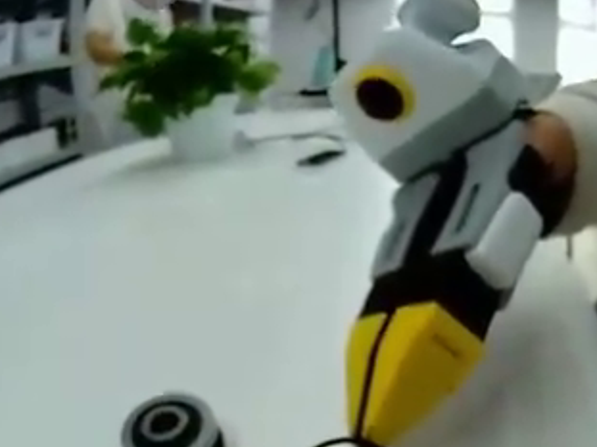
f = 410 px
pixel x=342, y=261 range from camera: 0.312 m.
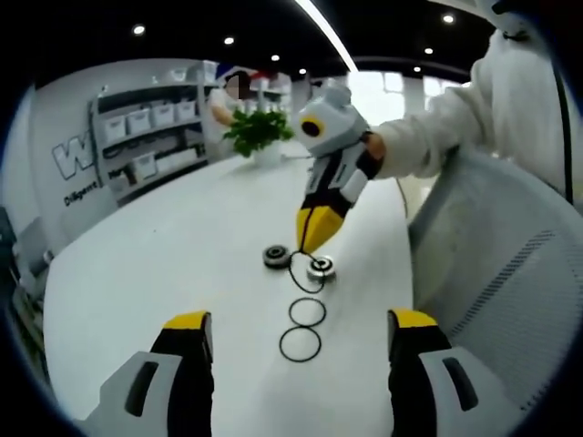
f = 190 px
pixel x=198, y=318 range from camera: 0.088 m.
